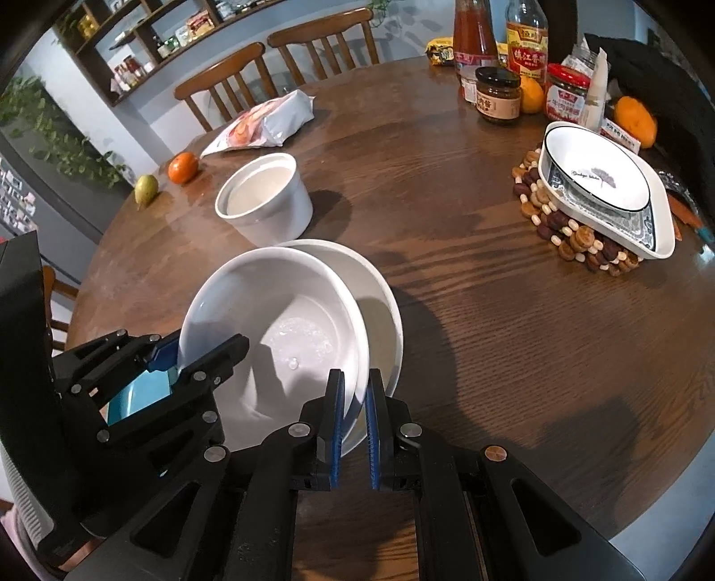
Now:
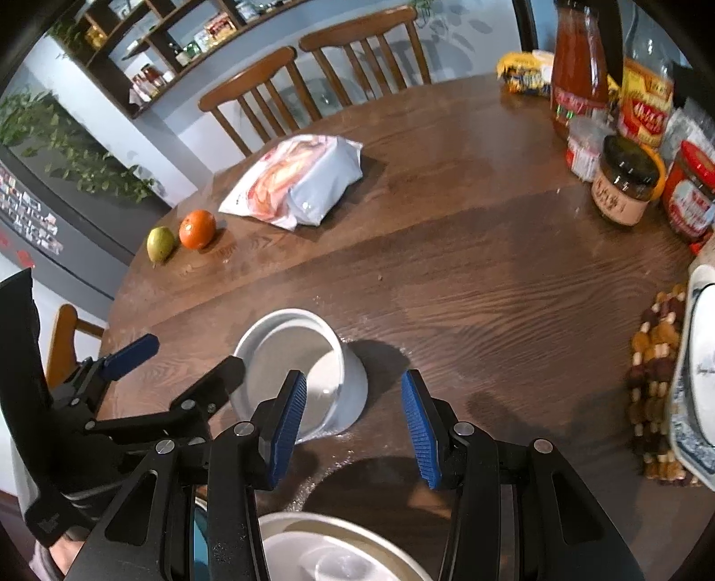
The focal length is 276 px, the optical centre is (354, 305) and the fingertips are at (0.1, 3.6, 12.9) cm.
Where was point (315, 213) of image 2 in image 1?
[279, 136]
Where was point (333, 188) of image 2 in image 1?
[292, 121]
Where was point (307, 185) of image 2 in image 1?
[275, 116]
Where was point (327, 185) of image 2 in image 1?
[289, 118]
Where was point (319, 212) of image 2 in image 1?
[282, 136]
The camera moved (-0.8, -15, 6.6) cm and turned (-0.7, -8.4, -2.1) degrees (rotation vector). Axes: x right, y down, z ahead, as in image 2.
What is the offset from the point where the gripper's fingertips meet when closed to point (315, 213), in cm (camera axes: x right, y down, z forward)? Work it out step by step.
Same point in image 1: (279, 136)
Lens distortion: too large to triangulate
Depth ~ 26.4 cm
Right of the camera ~ -3.9 cm
Down from the camera ~ -9.2 cm
Offset = (right, down, depth) - fingertips = (-3.9, -9.2, 26.4) - (0.1, 3.6, 12.9) = (-4.0, -12.8, 13.5) cm
Between the fingers? no
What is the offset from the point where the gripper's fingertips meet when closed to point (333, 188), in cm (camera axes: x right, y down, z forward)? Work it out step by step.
Same point in image 1: (292, 121)
Lens distortion: too large to triangulate
Depth ~ 26.4 cm
Right of the camera ~ -2.2 cm
Down from the camera ~ -12.0 cm
Offset = (right, down, depth) - fingertips = (-2.2, -12.0, 26.4) - (0.1, 3.6, 12.9) = (-2.3, -15.6, 13.5) cm
Between the fingers? no
